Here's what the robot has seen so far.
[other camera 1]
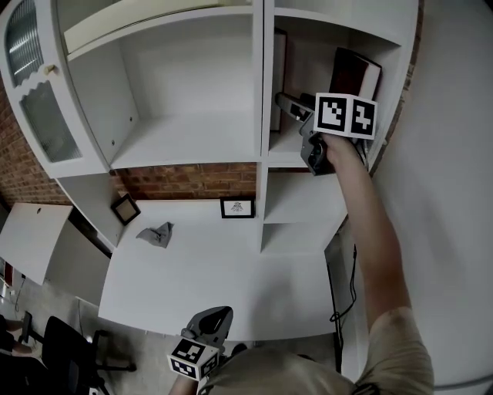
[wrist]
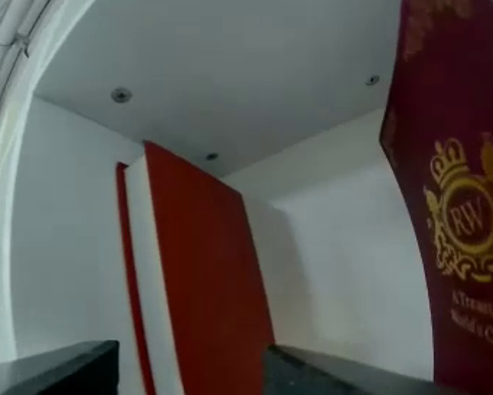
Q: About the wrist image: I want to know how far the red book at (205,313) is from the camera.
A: Roughly 13.7 centimeters from the viewpoint.
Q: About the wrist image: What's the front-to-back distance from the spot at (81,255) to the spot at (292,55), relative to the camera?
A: 6.6 centimeters behind.
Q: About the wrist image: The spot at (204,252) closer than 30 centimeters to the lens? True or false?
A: true
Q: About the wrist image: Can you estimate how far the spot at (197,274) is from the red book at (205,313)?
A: About 2.9 centimeters, straight-line.
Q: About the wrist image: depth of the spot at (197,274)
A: The depth is 14.6 centimeters.
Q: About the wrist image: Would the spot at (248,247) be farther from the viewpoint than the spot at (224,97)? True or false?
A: true
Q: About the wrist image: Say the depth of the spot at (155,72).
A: The depth is 14.1 centimeters.
